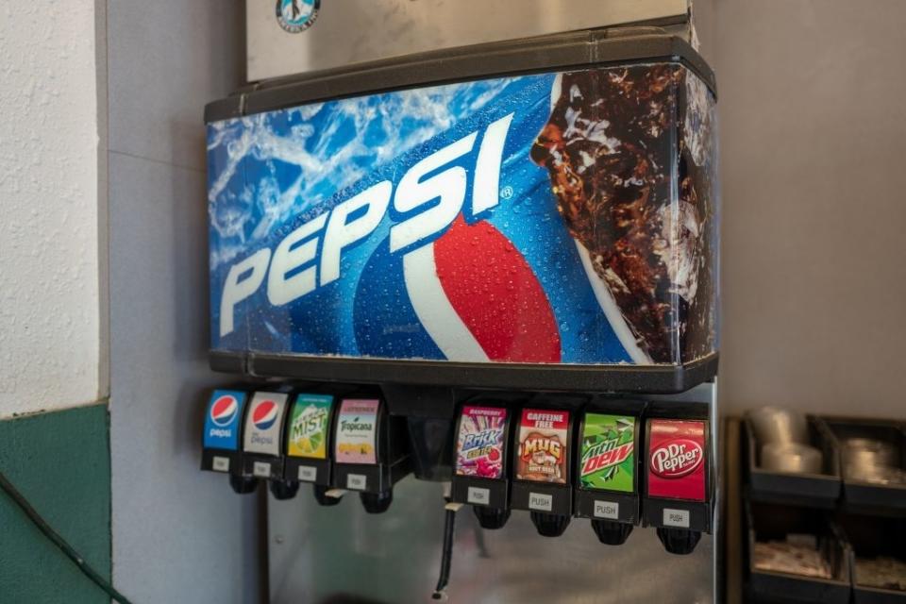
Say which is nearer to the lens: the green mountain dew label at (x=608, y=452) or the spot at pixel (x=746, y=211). green mountain dew label at (x=608, y=452)
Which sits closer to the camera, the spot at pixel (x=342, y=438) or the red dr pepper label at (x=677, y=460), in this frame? red dr pepper label at (x=677, y=460)
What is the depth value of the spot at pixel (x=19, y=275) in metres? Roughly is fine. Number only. 0.88
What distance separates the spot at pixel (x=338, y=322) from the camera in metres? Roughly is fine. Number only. 0.92
